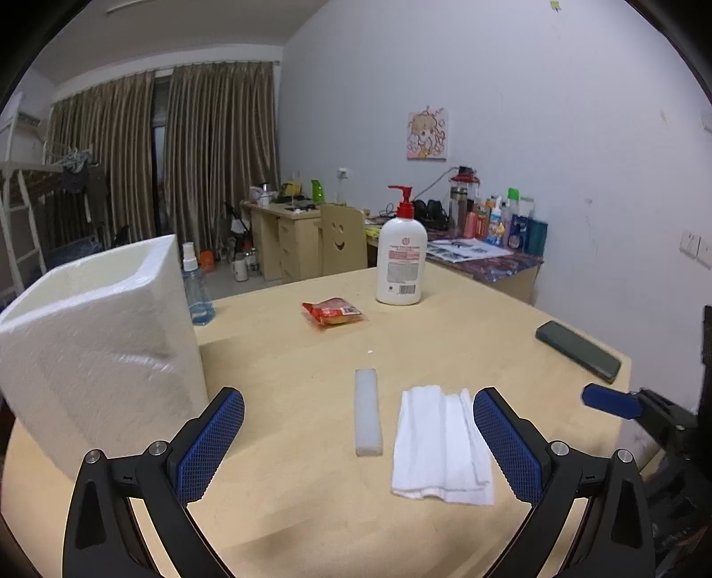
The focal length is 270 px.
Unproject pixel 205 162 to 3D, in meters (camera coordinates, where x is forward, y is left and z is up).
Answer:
(2.588, 1.838, 1.770)

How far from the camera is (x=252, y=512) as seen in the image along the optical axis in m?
0.146

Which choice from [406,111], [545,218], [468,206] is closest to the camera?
[545,218]

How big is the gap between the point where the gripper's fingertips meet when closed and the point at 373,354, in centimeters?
20.6

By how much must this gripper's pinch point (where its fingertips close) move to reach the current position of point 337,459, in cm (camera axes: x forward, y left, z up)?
(6.9, 1.6, -8.7)

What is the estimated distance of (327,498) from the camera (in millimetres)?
166

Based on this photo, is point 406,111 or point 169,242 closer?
point 169,242

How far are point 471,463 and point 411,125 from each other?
64.25 inches

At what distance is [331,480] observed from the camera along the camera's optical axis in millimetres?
180

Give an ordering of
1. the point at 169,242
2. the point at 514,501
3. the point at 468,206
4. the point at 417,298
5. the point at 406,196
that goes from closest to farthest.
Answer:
the point at 514,501, the point at 169,242, the point at 406,196, the point at 417,298, the point at 468,206

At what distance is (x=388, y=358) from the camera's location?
0.328 m

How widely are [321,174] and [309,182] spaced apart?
0.906 ft

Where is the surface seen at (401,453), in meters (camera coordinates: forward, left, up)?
(0.194, -0.034, -0.114)

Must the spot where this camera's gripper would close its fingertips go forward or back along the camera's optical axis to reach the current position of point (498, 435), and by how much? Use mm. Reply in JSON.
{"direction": "back", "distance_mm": 49}

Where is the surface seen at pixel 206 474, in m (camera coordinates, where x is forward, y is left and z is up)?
(0.067, 0.049, -0.053)

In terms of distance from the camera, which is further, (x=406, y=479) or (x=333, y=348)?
(x=333, y=348)

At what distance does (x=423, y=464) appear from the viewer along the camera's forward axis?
182mm

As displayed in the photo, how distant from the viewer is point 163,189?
251.0cm

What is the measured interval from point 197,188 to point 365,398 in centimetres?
342.7

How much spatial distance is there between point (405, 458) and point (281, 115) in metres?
3.767

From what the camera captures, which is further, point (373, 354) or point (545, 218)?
point (545, 218)

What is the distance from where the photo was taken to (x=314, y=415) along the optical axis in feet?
0.794

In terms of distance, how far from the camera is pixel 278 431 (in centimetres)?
22.1

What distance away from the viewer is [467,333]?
0.385 meters

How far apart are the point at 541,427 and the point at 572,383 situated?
4.34 inches

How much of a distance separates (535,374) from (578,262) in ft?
2.784

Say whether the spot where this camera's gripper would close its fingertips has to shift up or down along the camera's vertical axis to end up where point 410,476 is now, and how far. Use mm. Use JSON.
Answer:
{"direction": "down", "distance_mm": 89}
